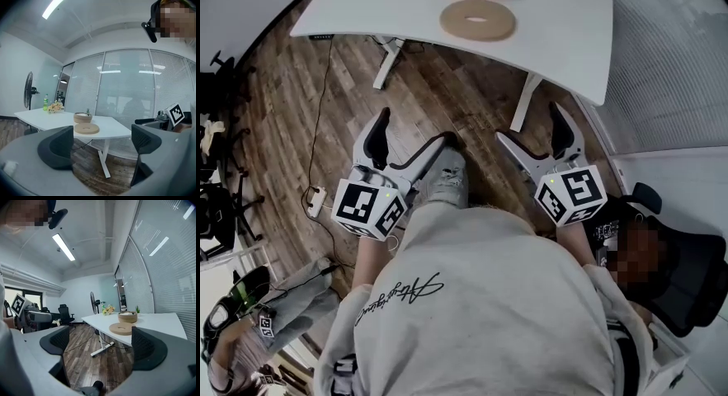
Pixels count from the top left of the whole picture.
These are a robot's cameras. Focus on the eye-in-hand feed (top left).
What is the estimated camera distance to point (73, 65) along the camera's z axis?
193.5 cm

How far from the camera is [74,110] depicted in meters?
1.495

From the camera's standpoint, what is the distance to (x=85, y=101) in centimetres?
135.6

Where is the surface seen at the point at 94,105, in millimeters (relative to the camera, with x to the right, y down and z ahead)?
(-70, 151, 1226)

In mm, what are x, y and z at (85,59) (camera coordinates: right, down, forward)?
(-432, -1220, 1640)

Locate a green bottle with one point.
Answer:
(45,103)

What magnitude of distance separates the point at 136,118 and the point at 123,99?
16.06 inches

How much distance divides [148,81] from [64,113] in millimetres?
1478

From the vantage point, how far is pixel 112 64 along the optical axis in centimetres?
115.5

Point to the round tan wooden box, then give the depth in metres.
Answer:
(82, 117), 0.570 metres

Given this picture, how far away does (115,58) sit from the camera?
3.734ft

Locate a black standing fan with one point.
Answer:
(29,92)

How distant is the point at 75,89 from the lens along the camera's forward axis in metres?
1.593

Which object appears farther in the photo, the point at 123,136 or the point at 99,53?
the point at 99,53

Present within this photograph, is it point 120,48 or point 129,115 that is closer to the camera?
point 129,115

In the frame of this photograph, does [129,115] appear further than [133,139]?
Yes

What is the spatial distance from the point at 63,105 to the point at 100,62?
1694 mm

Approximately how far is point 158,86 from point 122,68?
29.89 inches

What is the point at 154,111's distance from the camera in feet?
2.233

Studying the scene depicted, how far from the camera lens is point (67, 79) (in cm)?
198.7
